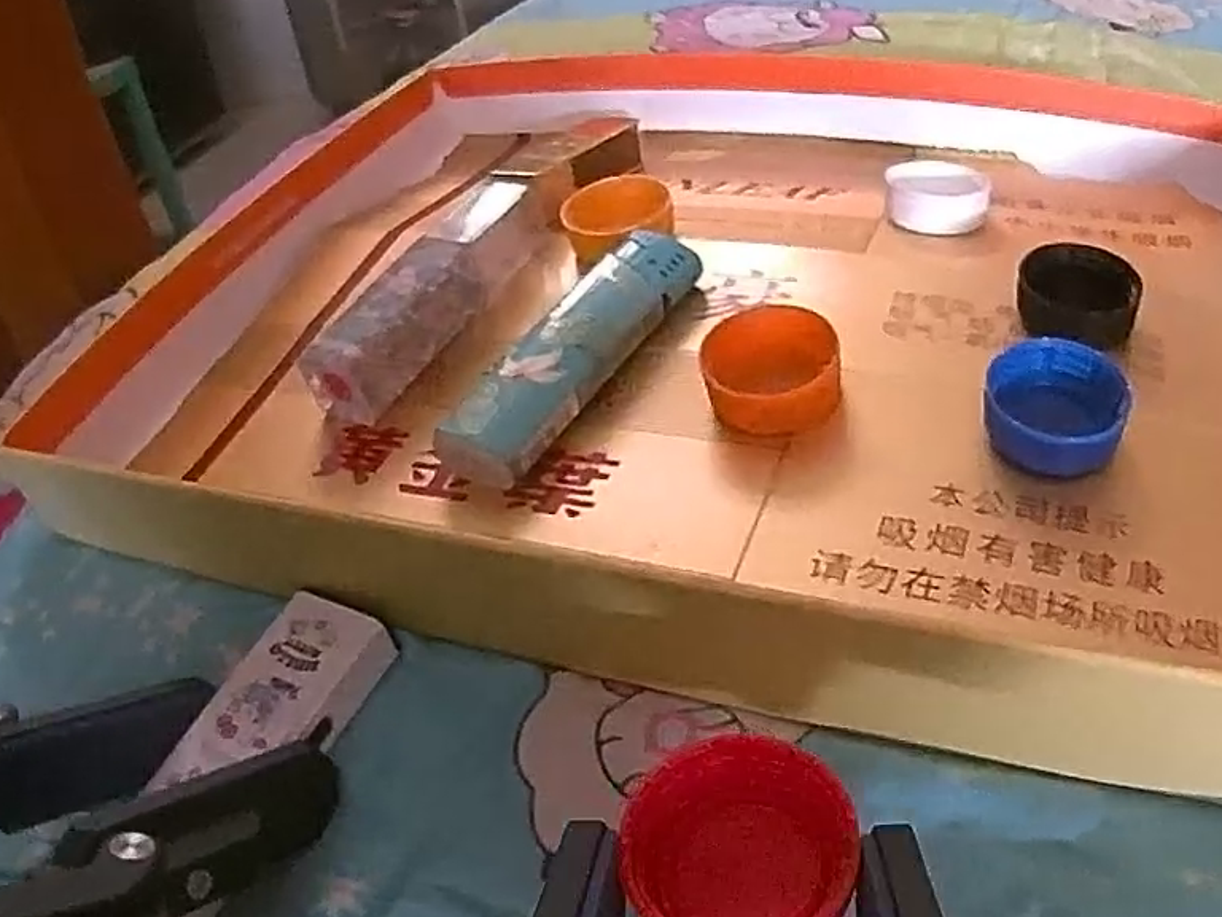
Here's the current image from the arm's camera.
Planning a pinch grasp on the orange cap at 769,365: how wide is it? Measure in centimetres. Use a full sentence.
To fit around the orange cap at 769,365, the fingers should spread 3 centimeters.
The white cap at 937,199 and the red cap at 734,846: which one is nearer to the camera? Use a full sentence.
Depth-wise, of the white cap at 937,199 and the red cap at 734,846, the nearer is the red cap.
camera to the orange cap at 769,365 distance pls
Measure in centimetres. Use a full sentence.
Seen from the camera, the orange cap at 769,365 lies at a depth of 22 centimeters.
How far does the camera sit from the black cap at 1070,293? Measure in centimetres. Use a full sentence.
Looking through the camera, the black cap at 1070,293 is about 23 centimeters away.
